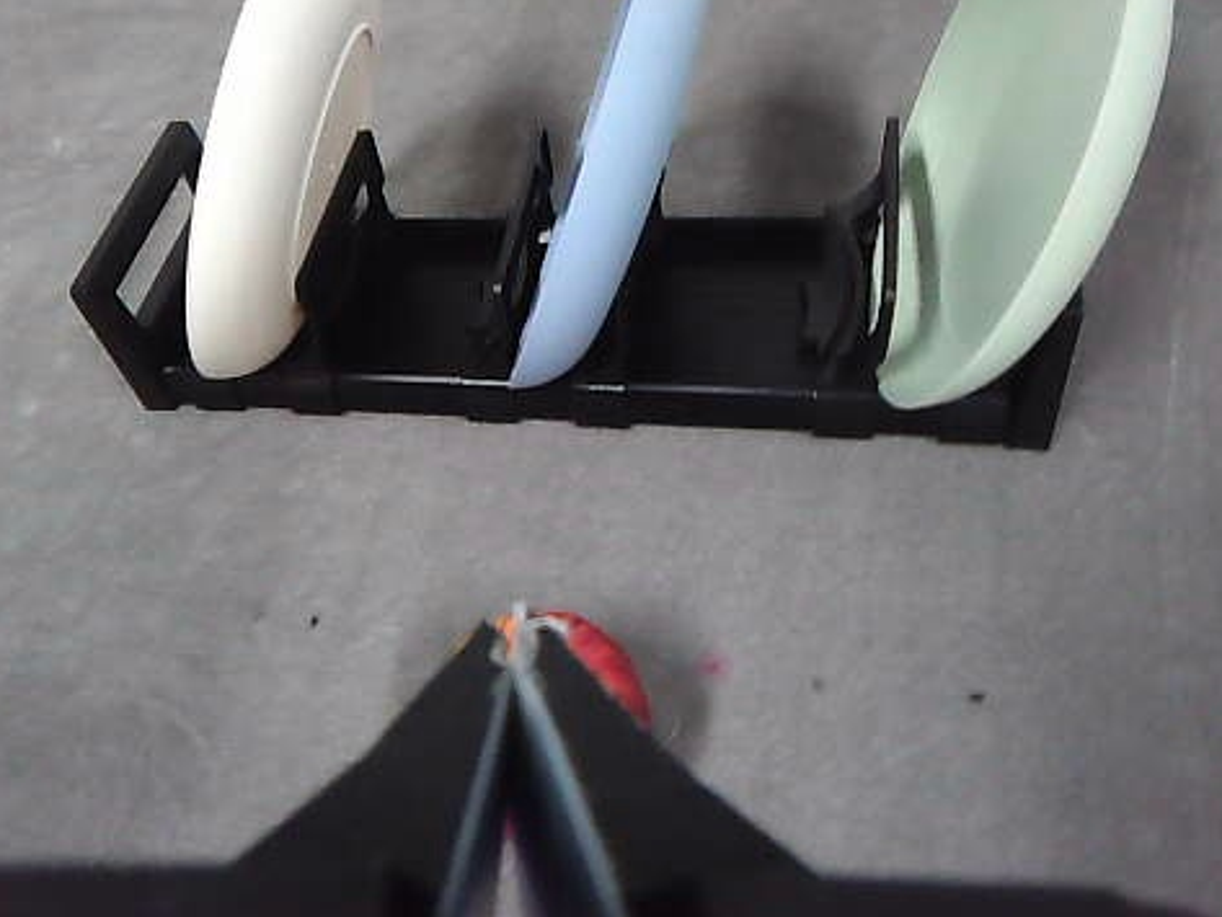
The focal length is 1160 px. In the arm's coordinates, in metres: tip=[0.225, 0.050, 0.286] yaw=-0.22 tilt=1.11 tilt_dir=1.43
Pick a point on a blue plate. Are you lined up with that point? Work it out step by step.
Blue plate: at (611, 133)
Where the gripper would land if it went straight down: below the picture
Error right in the picture: about 0.011 m
Error up in the picture: about 0.246 m
Picture right, in the arm's axes = (cos(yaw), sin(yaw)) = (cos(-0.22), sin(-0.22)) = (0.976, -0.218)
Picture up, in the arm's axes = (-sin(yaw), cos(yaw)) = (0.218, 0.976)
Move = error right * picture right + error up * picture up = 0.011 * (0.976, -0.218) + 0.246 * (0.218, 0.976) = (0.064, 0.238) m
New position = tip + move = (0.225, 0.050) + (0.064, 0.238) = (0.289, 0.288) m
Length of the move = sqrt(0.064^2 + 0.238^2) = 0.246 m
Lined up (within 0.02 m)? 0.246 >= 0.02, so no
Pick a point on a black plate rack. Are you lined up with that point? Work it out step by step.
Black plate rack: at (427, 324)
Where the gripper would land if it went straight down: below the picture
Error right in the picture: about -0.086 m
Error up in the picture: about 0.336 m
Picture right, in the arm's axes = (cos(yaw), sin(yaw)) = (cos(-0.22), sin(-0.22)) = (0.976, -0.218)
Picture up, in the arm's axes = (-sin(yaw), cos(yaw)) = (0.218, 0.976)
Move = error right * picture right + error up * picture up = -0.086 * (0.976, -0.218) + 0.336 * (0.218, 0.976) = (-0.011, 0.347) m
New position = tip + move = (0.225, 0.050) + (-0.011, 0.347) = (0.214, 0.397) m
Length of the move = sqrt((-0.011)^2 + 0.347^2) = 0.347 m
Lined up (within 0.02 m)? 0.347 >= 0.02, so no
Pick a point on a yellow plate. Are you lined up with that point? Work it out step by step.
Yellow plate: at (282, 138)
Where the gripper would land if it went straight down: below the picture
Error right in the picture: about -0.103 m
Error up in the picture: about 0.278 m
Picture right, in the arm's axes = (cos(yaw), sin(yaw)) = (cos(-0.22), sin(-0.22)) = (0.976, -0.218)
Picture up, in the arm's axes = (-sin(yaw), cos(yaw)) = (0.218, 0.976)
Move = error right * picture right + error up * picture up = -0.103 * (0.976, -0.218) + 0.278 * (0.218, 0.976) = (-0.040, 0.294) m
New position = tip + move = (0.225, 0.050) + (-0.040, 0.294) = (0.185, 0.344) m
Length of the move = sqrt((-0.040)^2 + 0.294^2) = 0.297 m
Lined up (within 0.02 m)? 0.297 >= 0.02, so no
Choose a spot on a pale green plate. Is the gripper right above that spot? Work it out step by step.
Pale green plate: at (1029, 133)
Where the gripper would land if it went straight down: below the picture
Error right in the picture: about 0.163 m
Error up in the picture: about 0.300 m
Picture right, in the arm's axes = (cos(yaw), sin(yaw)) = (cos(-0.22), sin(-0.22)) = (0.976, -0.218)
Picture up, in the arm's axes = (-sin(yaw), cos(yaw)) = (0.218, 0.976)
Move = error right * picture right + error up * picture up = 0.163 * (0.976, -0.218) + 0.300 * (0.218, 0.976) = (0.224, 0.257) m
New position = tip + move = (0.225, 0.050) + (0.224, 0.257) = (0.449, 0.307) m
Length of the move = sqrt(0.224^2 + 0.257^2) = 0.341 m
Lined up (within 0.02 m)? 0.341 >= 0.02, so no
